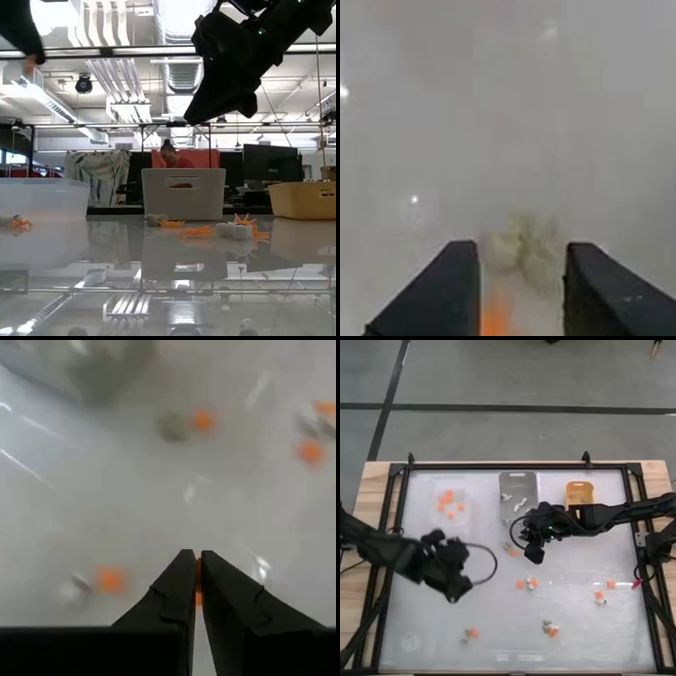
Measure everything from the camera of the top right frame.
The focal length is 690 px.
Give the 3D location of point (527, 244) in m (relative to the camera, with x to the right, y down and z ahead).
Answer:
(0.006, 0.027, 0.247)

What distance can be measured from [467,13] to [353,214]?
3.93 inches

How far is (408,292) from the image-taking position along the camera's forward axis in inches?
3.35

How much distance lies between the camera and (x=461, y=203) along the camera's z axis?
259mm

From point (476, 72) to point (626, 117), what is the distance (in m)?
0.063

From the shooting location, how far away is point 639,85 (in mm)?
275

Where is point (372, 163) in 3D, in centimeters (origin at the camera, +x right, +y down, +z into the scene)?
(-5.4, -0.2, 26.9)

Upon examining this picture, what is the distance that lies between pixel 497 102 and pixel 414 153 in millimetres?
39

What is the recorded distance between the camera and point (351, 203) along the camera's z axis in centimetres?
26.2

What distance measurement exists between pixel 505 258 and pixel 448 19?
110mm

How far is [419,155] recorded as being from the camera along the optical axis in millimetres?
269

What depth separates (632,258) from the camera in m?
0.247

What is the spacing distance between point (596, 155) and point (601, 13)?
0.065m

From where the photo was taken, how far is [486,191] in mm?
261

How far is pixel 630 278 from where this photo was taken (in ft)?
0.306

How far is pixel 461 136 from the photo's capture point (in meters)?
0.271

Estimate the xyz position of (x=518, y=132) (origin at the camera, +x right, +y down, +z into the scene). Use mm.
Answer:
(4, -14, 270)
